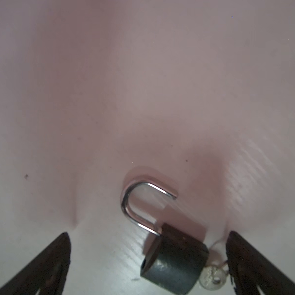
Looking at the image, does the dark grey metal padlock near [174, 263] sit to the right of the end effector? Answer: yes
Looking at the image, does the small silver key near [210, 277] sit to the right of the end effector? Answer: yes
